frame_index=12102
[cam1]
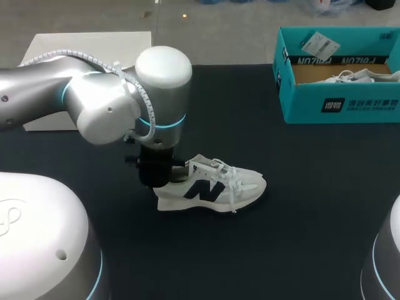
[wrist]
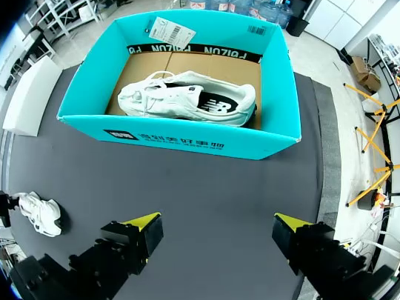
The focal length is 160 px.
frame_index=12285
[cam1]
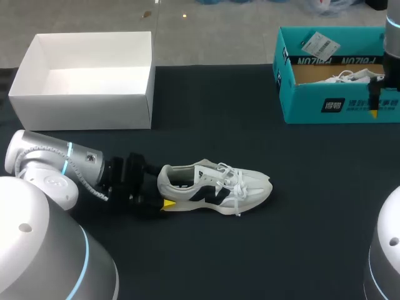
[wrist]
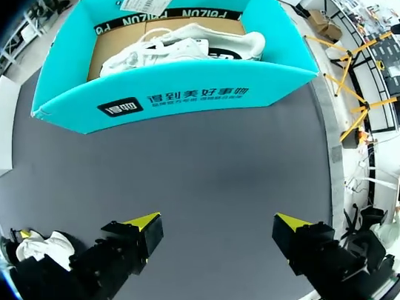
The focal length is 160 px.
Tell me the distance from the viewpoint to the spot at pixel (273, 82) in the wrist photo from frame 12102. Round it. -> 0.27 m
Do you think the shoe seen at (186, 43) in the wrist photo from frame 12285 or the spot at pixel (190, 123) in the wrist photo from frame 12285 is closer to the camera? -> The shoe seen at (186, 43) in the wrist photo from frame 12285
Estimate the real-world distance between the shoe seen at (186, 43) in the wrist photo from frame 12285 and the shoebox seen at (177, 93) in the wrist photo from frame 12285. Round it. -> 0.07 m
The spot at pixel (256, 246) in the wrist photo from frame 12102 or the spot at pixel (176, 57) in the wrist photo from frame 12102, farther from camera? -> The spot at pixel (176, 57) in the wrist photo from frame 12102
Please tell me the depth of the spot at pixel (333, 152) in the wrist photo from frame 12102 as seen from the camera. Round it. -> 0.32 m
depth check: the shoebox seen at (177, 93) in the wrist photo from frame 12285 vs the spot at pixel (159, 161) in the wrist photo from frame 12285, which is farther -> The spot at pixel (159, 161) in the wrist photo from frame 12285
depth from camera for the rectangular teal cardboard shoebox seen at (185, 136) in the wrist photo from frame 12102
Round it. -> 0.23 m
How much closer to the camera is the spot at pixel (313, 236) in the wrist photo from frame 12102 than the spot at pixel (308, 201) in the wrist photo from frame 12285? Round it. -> 0.25 m
